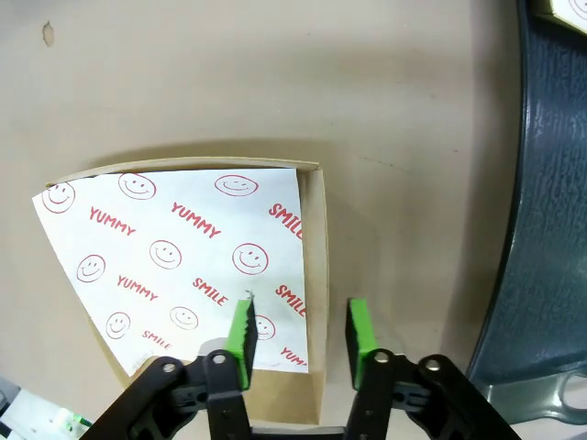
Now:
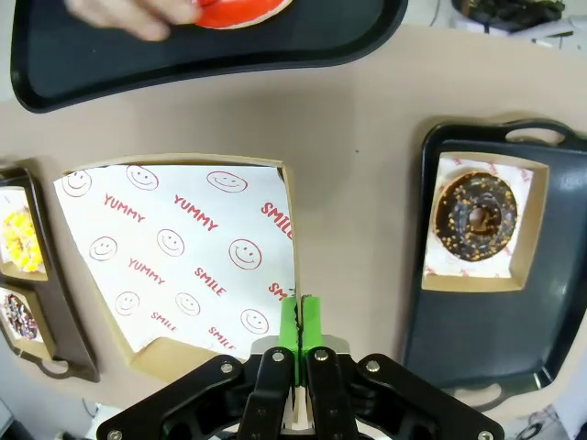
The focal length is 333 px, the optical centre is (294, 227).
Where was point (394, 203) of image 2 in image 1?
out of view
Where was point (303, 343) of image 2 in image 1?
on the gripper
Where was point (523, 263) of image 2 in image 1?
out of view
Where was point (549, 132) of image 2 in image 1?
out of view
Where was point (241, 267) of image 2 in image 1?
moved
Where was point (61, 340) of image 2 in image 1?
out of view
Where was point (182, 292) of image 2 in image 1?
moved
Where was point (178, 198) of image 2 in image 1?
moved
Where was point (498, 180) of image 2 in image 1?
out of view
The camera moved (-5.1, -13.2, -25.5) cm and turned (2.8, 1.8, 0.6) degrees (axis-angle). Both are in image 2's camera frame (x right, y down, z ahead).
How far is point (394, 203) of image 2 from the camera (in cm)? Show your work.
Same point in image 1: out of view, so can't triangulate
Depth by eye ≈ 34.4 cm
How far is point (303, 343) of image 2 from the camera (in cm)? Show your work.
Same point in image 1: it moves with the camera, so can't triangulate
Depth by eye ≈ 12.1 cm
